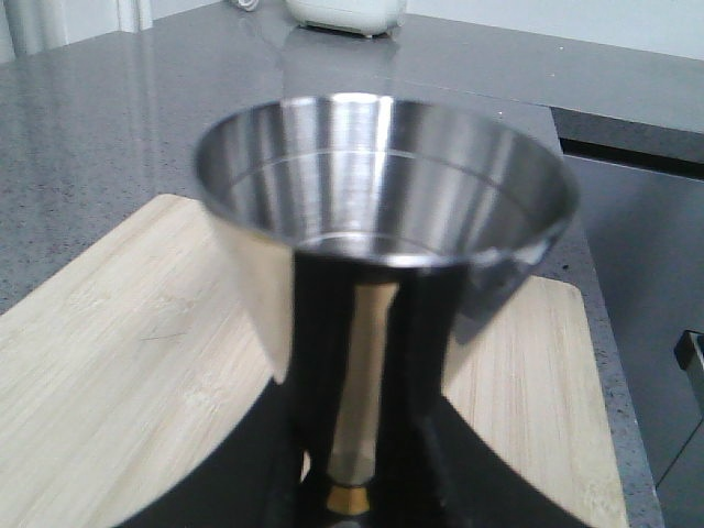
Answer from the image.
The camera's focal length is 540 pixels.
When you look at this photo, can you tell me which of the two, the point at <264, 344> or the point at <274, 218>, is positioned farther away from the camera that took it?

The point at <274, 218>

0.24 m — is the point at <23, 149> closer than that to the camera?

Nope

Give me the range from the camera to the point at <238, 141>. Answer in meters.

0.092 m

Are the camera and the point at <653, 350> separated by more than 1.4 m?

Nope

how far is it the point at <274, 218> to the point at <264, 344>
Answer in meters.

0.032 m

